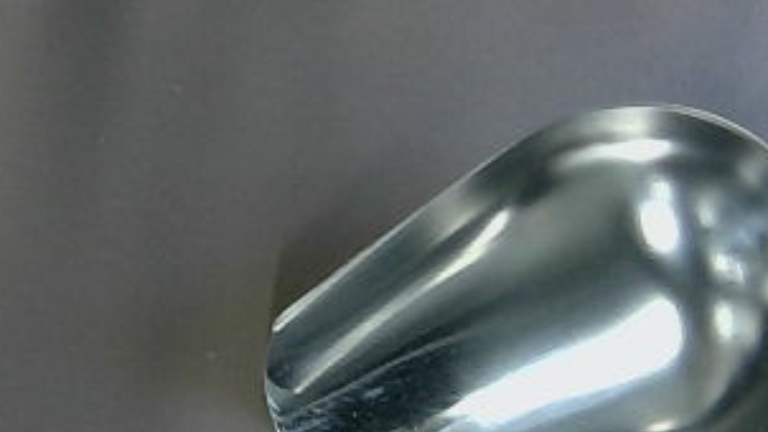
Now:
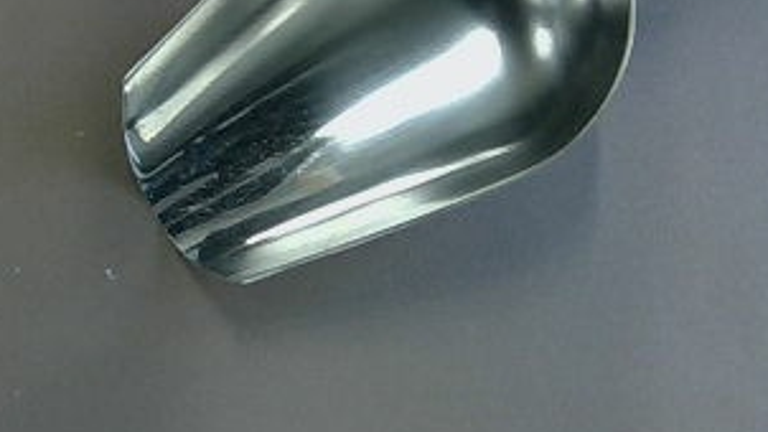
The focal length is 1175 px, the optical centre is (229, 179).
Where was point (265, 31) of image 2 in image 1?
[434, 282]
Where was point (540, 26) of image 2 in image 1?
[724, 304]
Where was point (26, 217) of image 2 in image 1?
out of view
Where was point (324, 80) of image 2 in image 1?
[489, 337]
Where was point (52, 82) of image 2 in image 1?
[184, 296]
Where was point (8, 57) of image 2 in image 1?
[138, 264]
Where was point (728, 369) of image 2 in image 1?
out of view
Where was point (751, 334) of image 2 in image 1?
out of view
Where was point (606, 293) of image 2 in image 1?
out of view
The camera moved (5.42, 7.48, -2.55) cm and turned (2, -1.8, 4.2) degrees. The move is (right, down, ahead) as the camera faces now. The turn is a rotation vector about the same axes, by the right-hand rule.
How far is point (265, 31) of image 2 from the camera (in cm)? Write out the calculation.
Match in image 1: (434, 282)
Lens distortion: small
Without the rotation = (434, 282) rotated by (-2, 1.8, -4.2) degrees = (482, 307)
Shift in y = 307 − 31 = 276 px
Pixels from centre = 307 − 179 = 128 px
Depth = (focal length × move down − pixels from centre × move ahead) ÷ shift = (1175 × 7.48 − 128 × (-2.55)) ÷ 276 = (8789 − (-326.4)) ÷ 276 = 9115.4 ÷ 276 = 33.0 cm
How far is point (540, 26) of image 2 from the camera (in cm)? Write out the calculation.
Match in image 1: (724, 304)
Lens distortion: small
Without the rotation = (724, 304) rotated by (-2, 1.8, -4.2) degrees = (780, 309)
Shift in y = 309 − 26 = 283 px
Pixels from centre = 309 − 179 = 130 px
Depth = (focal length × move down − pixels from centre × move ahead) ÷ shift = (1175 × 7.48 − 130 × (-2.55)) ÷ 283 = (8789 − (-331.5)) ÷ 283 = 9120.5 ÷ 283 = 32.2 cm
